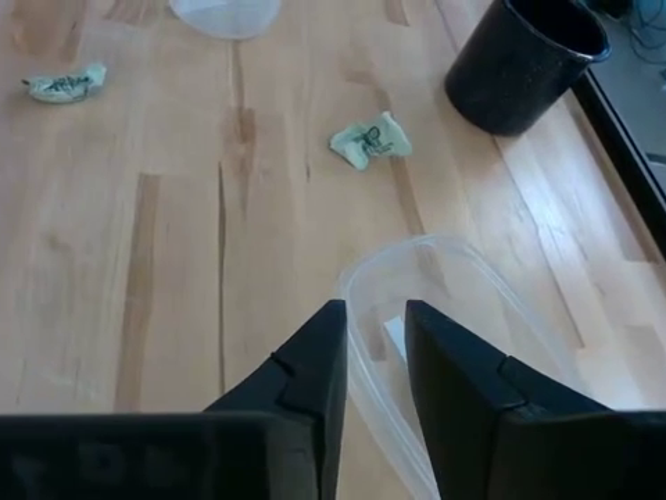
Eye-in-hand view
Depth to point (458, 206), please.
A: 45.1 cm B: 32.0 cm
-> B: 32.0 cm
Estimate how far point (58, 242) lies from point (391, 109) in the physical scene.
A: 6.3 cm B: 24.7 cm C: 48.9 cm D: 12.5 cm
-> B: 24.7 cm
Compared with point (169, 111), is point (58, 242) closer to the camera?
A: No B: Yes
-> B: Yes
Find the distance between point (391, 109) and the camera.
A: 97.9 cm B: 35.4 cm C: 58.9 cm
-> B: 35.4 cm
